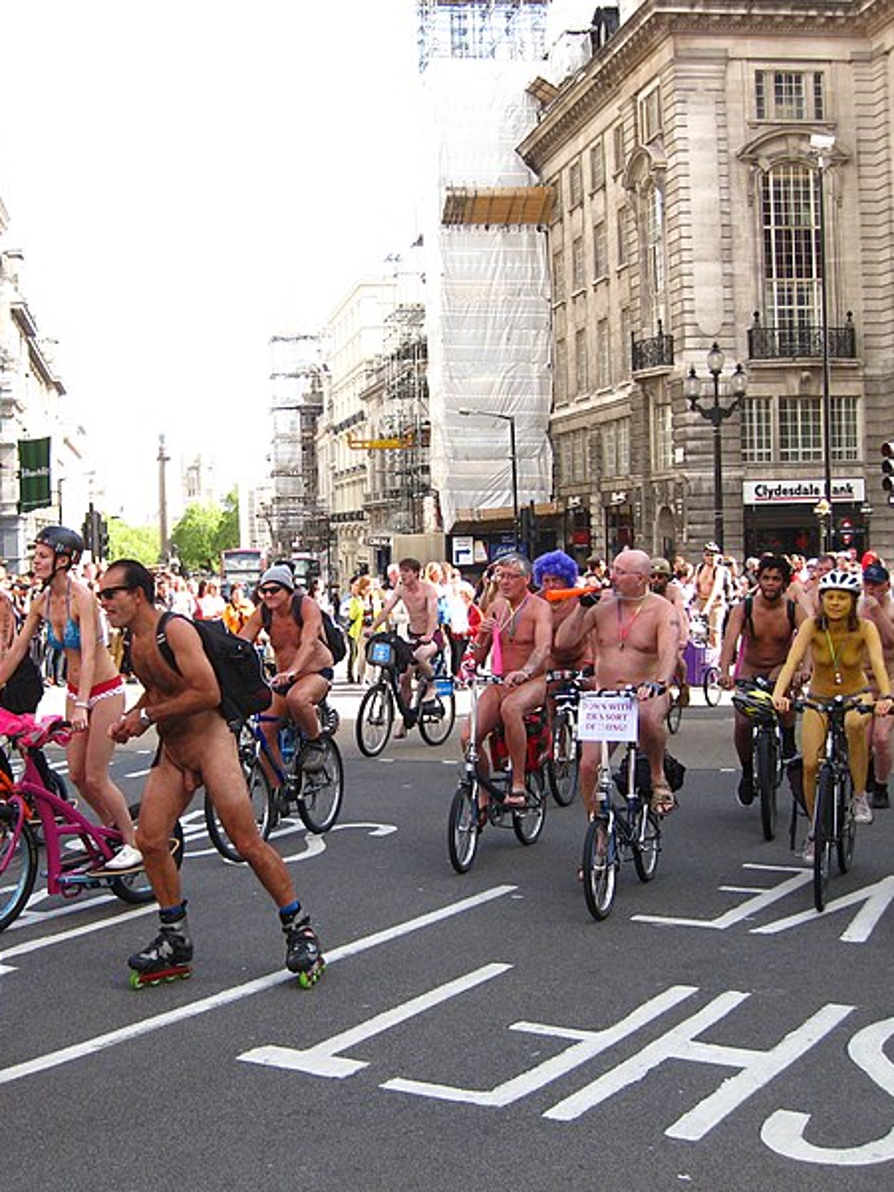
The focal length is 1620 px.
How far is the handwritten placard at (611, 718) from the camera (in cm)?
859.4
